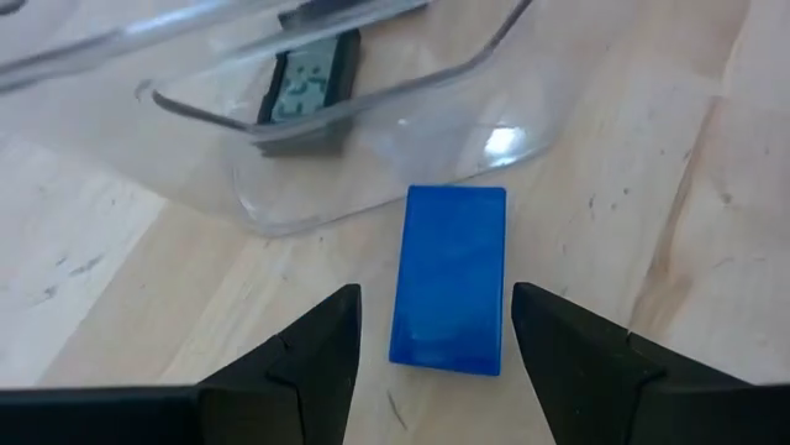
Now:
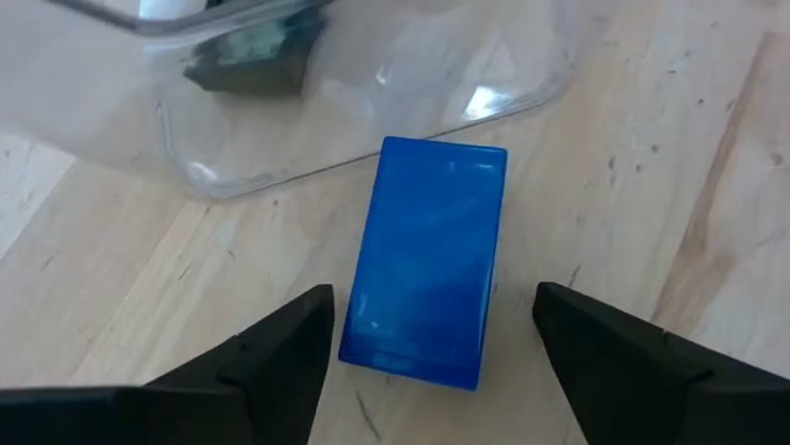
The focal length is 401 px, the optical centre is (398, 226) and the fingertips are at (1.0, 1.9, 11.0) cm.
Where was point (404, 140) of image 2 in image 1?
[425, 187]
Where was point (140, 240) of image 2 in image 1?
[214, 268]
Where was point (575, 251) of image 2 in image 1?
[563, 274]
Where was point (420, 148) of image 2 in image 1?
[438, 193]
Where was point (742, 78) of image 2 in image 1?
[695, 133]
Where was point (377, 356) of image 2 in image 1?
[416, 355]
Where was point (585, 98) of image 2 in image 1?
[570, 151]
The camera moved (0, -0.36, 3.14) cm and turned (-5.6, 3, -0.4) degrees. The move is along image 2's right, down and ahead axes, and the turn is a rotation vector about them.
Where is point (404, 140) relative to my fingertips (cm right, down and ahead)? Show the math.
Same point in image 1: (425, 187)
Lens distortion: small
Corrected for the turn = (425, 187) rotated by (5.6, -3, 0.4) degrees = (405, 147)
Shift in y = 147 − 140 = 7 px, too small to triangulate
Depth ≈ 11.4 cm
Right of the camera = (x − centre x) × depth ÷ focal length = (404 − 398) × 11.4 ÷ 401 = 0.2 cm
Down from the camera = (y − centre y) × depth ÷ focal length = (140 − 226) × 11.4 ÷ 401 = -2.4 cm
From the fingertips = (right, down, depth) − fingertips = (0.2, -2.4, 11.4) − (1.0, 1.9, 11.0) = (-0.8, -4.3, 0.4) cm
Between the fingers? no
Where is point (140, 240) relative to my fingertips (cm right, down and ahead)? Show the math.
Same point in image 1: (214, 268)
Lens distortion: small
Corrected for the turn = (214, 268) rotated by (5.6, -3, 0.4) degrees = (189, 228)
Shift in x = 189 − 140 = 49 px
Pixels from centre = 189 − 398 = -209 px
Depth = (focal length × move right − pixels from centre × move ahead) ÷ shift = (401 × 0 − (-209) × 3.14) ÷ 49 = (0 − (-656.26)) ÷ 49 = 656.26 ÷ 49 = 13.4 cm
Right of the camera = (x − centre x) × depth ÷ focal length = (140 − 398) × 13.4 ÷ 401 = -8.6 cm
Down from the camera = (y − centre y) × depth ÷ focal length = (240 − 226) × 13.4 ÷ 401 = 0.5 cm
From the fingertips = (right, down, depth) − fingertips = (-8.6, 0.5, 13.4) − (1.0, 1.9, 11.0) = (-9.6, -1.4, 2.4) cm
Between the fingers? no
